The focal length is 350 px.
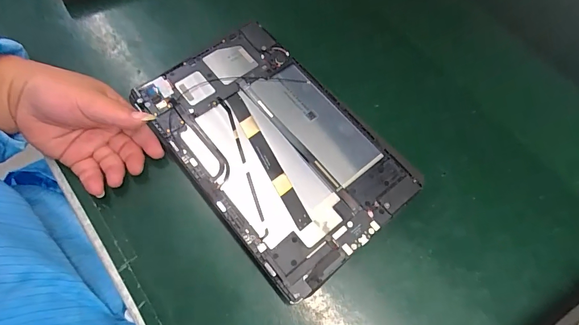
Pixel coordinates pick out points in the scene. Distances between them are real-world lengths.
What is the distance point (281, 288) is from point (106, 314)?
0.489ft

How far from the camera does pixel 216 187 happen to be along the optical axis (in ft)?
0.988

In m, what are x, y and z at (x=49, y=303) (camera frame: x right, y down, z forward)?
(-0.164, 0.096, 0.242)

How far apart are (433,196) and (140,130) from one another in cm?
27.8

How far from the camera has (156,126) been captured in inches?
12.67

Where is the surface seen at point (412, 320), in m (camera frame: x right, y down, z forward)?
(0.101, 0.131, 0.293)

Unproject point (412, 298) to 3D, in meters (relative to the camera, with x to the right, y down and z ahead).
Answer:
(0.104, 0.115, 0.300)

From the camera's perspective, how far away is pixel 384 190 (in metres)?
0.305

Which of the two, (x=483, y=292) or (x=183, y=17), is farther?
(x=183, y=17)

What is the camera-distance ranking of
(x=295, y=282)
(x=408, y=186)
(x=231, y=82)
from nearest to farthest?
(x=295, y=282) → (x=408, y=186) → (x=231, y=82)

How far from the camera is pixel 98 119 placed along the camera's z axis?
295 mm

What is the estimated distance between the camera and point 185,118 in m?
0.326

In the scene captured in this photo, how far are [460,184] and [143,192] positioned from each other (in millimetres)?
299

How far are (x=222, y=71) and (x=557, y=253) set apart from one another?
35.1cm

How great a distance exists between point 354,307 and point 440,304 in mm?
74

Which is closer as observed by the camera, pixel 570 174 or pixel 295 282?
pixel 295 282

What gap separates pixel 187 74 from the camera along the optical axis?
34.8 centimetres

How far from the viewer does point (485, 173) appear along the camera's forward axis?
34.7cm

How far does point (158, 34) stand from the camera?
0.448 metres

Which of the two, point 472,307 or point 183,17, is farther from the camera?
point 183,17

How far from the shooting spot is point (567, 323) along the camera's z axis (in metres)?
0.278

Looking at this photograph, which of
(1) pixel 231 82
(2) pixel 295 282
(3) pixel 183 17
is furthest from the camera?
(3) pixel 183 17

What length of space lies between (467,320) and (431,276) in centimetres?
4.2
